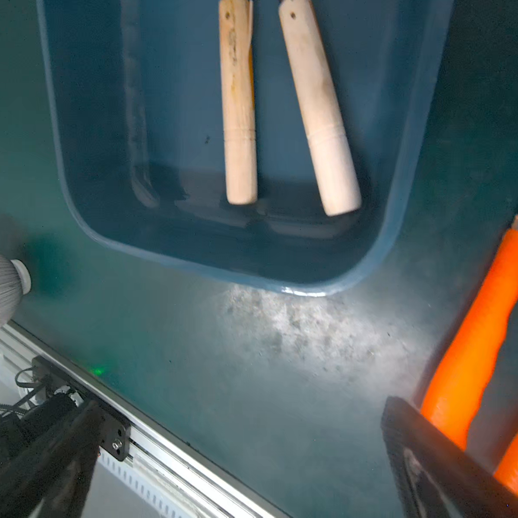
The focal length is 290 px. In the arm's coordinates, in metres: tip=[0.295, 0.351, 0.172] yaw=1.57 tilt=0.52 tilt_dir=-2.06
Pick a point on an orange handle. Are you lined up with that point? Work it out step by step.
Orange handle: pixel (466, 365)
Going straight down, the gripper lands at: (321, 283)
Offset right in the picture ~ 0.094 m
Offset up in the picture ~ -0.033 m
Picture right, in the arm's axes = (cos(yaw), sin(yaw)) = (cos(1.57), sin(1.57)) = (0.001, 1.000)
Picture up, in the arm's axes = (-sin(yaw), cos(yaw)) = (-1.000, 0.001)
Move = offset right * picture right + offset up * picture up = 0.094 * (0.001, 1.000) + (-0.033) * (-1.000, 0.001) = (0.033, 0.094) m
Target = tip + move = (0.295, 0.351) + (0.033, 0.094) = (0.328, 0.445) m
Distance to move = sqrt(0.033**2 + 0.094**2) = 0.100 m
Lined up (within 0.02 m)? 0.100 >= 0.02, so no
